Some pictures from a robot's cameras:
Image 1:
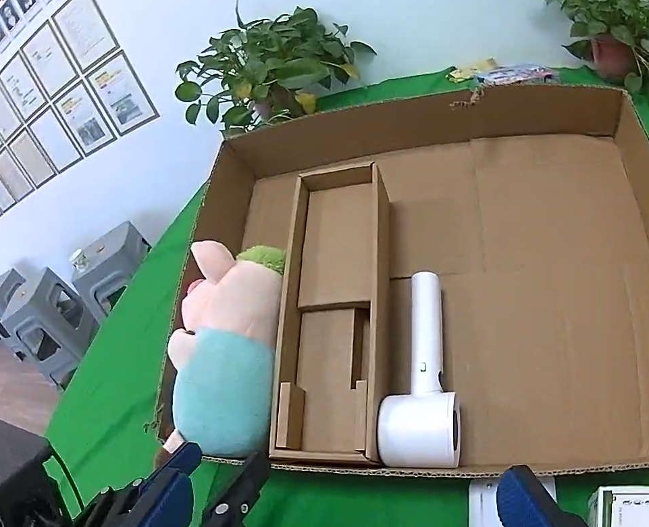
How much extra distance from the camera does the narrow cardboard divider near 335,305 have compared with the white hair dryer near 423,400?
about 54 millimeters
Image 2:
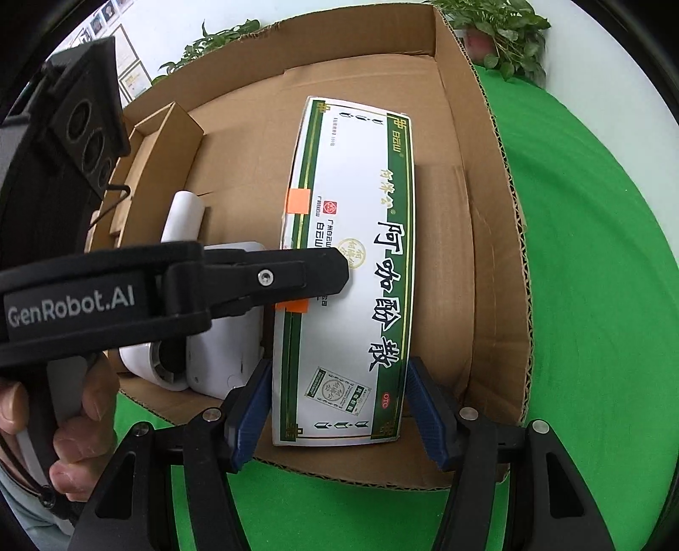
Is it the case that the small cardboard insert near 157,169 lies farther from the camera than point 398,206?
yes
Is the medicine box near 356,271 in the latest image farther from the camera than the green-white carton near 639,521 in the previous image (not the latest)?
no
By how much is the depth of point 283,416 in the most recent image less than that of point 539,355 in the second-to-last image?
172 millimeters
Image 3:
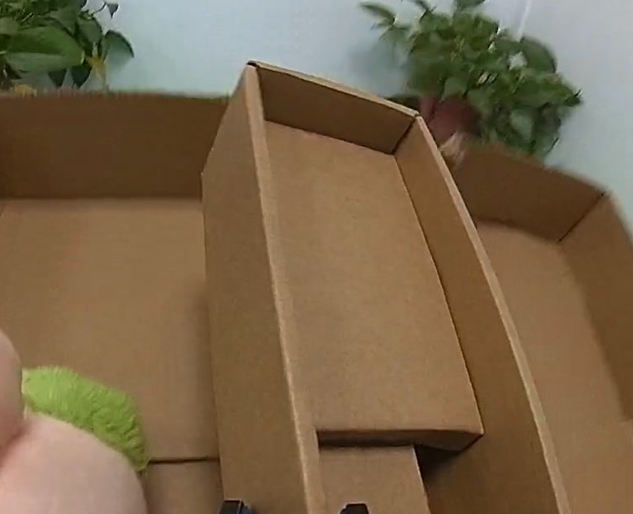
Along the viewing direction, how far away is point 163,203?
about 288 millimeters
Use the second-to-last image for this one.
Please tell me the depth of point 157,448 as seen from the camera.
about 62 millimeters
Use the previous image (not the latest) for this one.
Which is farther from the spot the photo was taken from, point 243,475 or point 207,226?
point 207,226
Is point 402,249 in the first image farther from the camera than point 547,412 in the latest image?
yes
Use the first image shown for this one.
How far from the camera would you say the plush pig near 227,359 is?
about 296 millimeters
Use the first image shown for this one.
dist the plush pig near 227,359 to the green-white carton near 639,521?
about 332 millimeters
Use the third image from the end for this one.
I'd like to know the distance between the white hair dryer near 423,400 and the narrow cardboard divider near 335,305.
about 102 millimeters
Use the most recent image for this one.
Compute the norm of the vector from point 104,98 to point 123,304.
about 106 millimeters
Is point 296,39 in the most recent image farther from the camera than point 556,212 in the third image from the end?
yes
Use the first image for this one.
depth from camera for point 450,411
about 264 millimeters
